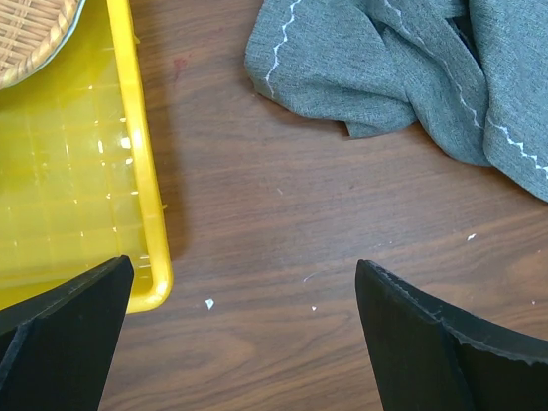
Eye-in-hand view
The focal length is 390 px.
Figure out the distance from the fingertips to the cloth at x=459, y=48.
22 centimeters.

